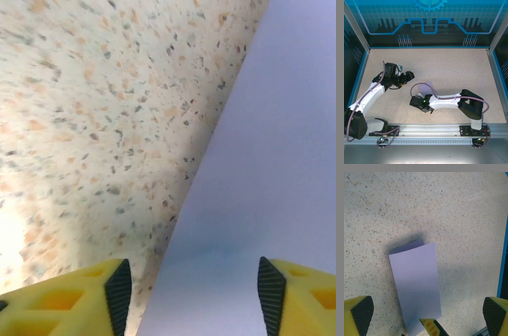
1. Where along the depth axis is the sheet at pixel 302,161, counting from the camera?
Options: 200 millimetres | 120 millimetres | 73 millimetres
120 millimetres
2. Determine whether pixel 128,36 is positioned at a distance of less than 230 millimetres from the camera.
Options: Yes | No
Yes
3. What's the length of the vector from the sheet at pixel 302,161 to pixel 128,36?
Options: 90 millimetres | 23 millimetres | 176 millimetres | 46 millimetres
90 millimetres
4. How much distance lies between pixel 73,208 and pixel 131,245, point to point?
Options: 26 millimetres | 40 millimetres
26 millimetres
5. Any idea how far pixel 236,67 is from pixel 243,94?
11 millimetres.
